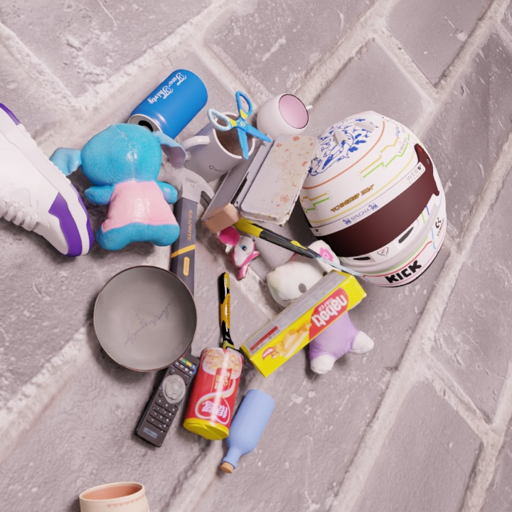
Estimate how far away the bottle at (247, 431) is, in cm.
98.2
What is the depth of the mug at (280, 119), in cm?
122.1
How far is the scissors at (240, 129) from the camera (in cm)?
105.8
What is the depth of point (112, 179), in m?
0.912
